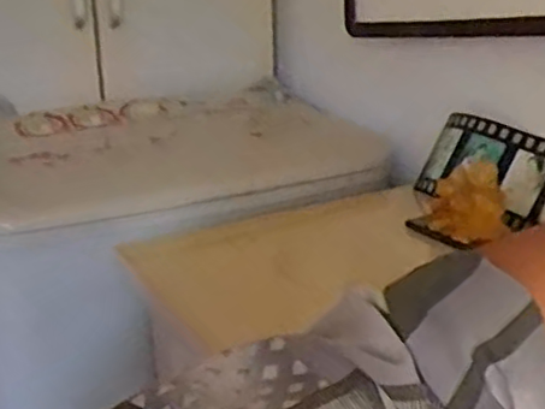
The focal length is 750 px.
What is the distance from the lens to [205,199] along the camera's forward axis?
1.105 meters

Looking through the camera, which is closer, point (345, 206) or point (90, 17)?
point (345, 206)

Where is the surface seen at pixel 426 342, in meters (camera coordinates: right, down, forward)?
(0.071, 0.064, 0.349)

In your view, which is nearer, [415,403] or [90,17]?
[415,403]

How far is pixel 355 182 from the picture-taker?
4.039ft

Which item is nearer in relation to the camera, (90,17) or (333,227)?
(333,227)

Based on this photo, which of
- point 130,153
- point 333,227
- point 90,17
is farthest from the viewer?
point 90,17

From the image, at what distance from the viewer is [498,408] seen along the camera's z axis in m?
0.349

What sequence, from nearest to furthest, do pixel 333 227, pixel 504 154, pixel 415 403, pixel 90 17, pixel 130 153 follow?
pixel 415 403, pixel 504 154, pixel 333 227, pixel 130 153, pixel 90 17

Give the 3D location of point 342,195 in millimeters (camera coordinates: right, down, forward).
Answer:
(113, -15, 1223)

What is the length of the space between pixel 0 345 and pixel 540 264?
110.3 cm

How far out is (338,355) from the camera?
339 millimetres

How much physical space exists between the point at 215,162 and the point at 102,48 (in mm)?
469

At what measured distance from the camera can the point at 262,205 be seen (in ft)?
3.790

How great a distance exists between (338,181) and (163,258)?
0.308m

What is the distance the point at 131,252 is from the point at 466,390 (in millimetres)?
839

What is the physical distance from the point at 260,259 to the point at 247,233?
0.060m

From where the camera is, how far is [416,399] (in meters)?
0.324

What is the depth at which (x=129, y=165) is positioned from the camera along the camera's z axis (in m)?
1.309

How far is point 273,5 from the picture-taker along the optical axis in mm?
1751

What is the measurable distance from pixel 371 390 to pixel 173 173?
999 mm

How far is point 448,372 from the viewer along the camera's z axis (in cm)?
34.3

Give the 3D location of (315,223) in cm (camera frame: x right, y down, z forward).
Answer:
(6.9, 3.0, 120.1)
